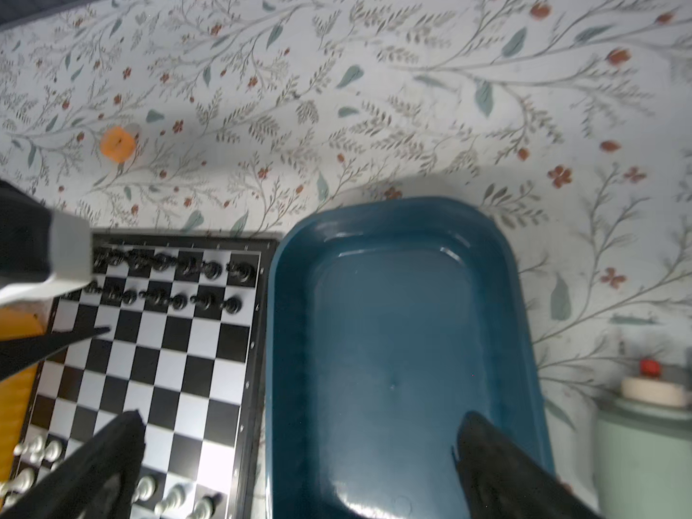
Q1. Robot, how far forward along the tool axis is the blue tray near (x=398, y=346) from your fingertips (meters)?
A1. 0.137 meters

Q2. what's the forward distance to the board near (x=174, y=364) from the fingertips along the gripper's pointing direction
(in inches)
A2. 6.7 inches

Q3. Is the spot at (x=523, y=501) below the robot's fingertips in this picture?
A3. Yes

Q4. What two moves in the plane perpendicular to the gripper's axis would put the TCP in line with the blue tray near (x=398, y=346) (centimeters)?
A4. Right by 8.2 centimeters, down by 9.9 centimeters

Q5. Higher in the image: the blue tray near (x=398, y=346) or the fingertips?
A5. The blue tray near (x=398, y=346)

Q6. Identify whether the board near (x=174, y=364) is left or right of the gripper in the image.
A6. Left

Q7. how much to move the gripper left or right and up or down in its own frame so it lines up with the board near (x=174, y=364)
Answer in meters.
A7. Left by 0.119 meters, down by 0.149 meters

